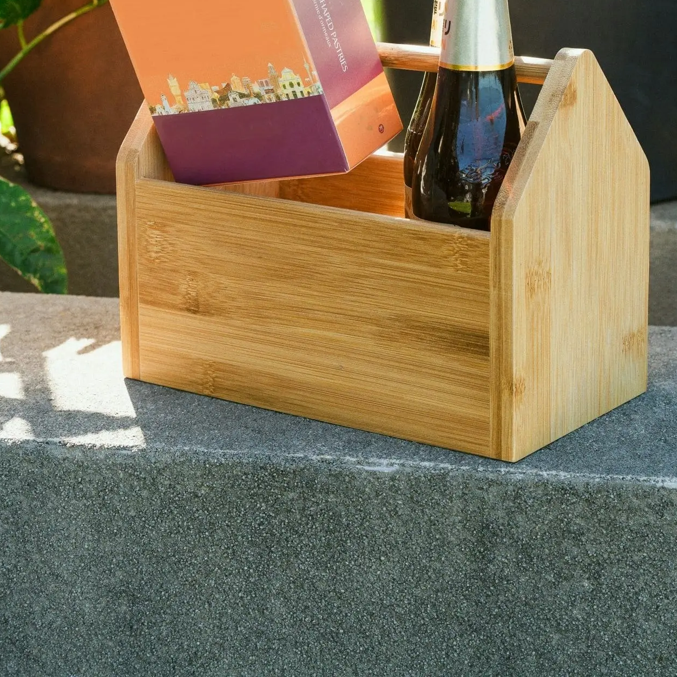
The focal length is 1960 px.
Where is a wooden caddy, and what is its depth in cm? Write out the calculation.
Pixel: (403, 283)
Edge pixels: (122, 300), (645, 265)
Span in the image = sqrt((645 - 122)^2 + (300 - 265)^2) = 524 px
Real span ≈ 26.1 cm
Depth = focal length * real span / span in the image = 1960 * 26.1 / 524 = 97.6 cm
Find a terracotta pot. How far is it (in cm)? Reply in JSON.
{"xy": [62, 71], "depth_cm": 143.8}
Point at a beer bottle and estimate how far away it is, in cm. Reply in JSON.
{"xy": [436, 43], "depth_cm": 102.9}
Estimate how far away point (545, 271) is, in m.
0.939
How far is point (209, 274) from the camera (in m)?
1.008
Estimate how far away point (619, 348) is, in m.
1.009
